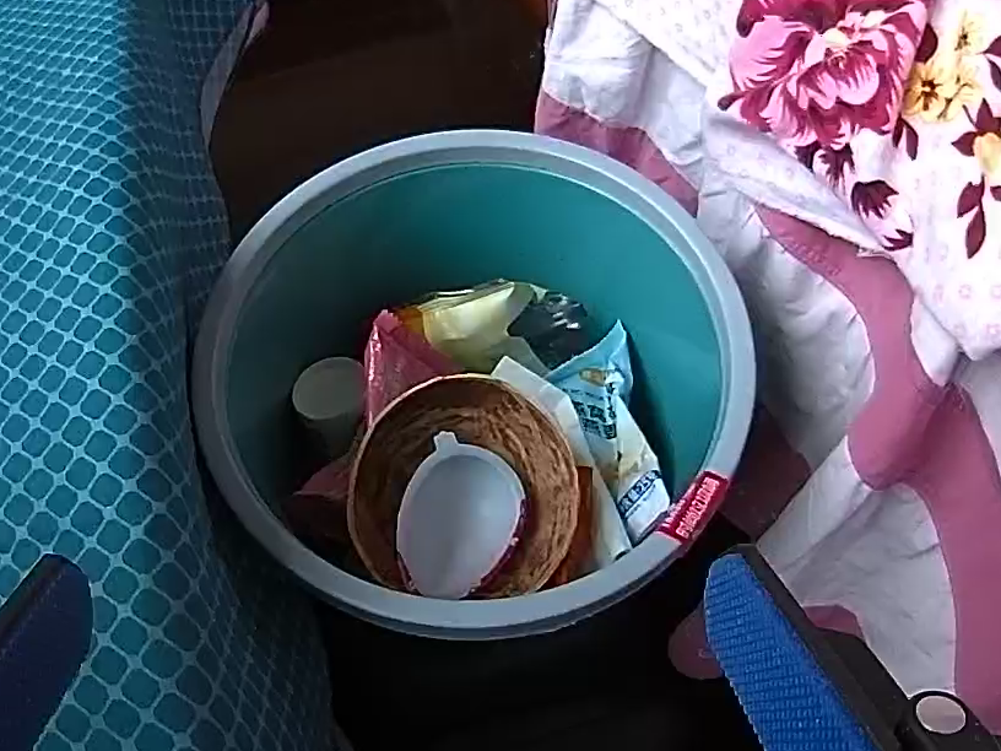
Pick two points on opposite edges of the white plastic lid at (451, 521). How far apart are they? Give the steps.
Real size ~ 5.2 cm
Edges: (403, 497), (509, 550)
Apparent size = sqrt((509 - 403)**2 + (550 - 497)**2) = 119 px
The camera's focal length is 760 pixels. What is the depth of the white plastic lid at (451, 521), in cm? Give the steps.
Depth = focal length * real size / apparent size = 760 * 5.2 / 119 = 33.2 cm
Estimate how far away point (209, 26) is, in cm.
50.8
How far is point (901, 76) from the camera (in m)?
0.229
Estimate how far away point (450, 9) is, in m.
1.191
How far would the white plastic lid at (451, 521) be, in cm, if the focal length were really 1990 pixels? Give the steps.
Depth = focal length * real size / apparent size = 1990 * 5.2 / 119 = 87.0 cm
